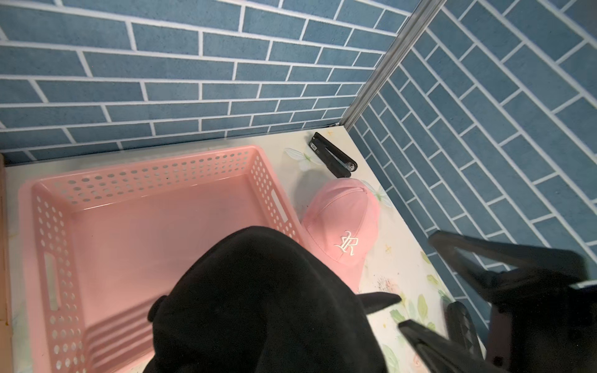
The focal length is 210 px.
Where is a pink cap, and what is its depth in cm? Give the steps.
Location: (342, 226)
Edge pixels: (303, 215), (374, 242)
Span in the image = sqrt((374 - 303)**2 + (242 - 215)**2) = 76 px
Real span ~ 15.5 cm
Distance from the camera = focal length * real span / span in the image = 210 * 15.5 / 76 = 42.8 cm
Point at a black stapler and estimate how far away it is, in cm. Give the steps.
Location: (332, 154)
Edge pixels: (310, 141), (350, 173)
Span in the image = sqrt((350 - 310)**2 + (173 - 141)**2) = 51 px
Real span ~ 14.2 cm
Distance from the camera = focal length * real span / span in the image = 210 * 14.2 / 51 = 58.5 cm
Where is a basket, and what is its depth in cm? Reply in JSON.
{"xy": [155, 218], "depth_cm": 37.5}
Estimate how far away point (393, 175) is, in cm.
66.1
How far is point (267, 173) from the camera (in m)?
0.417
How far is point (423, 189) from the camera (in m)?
0.600
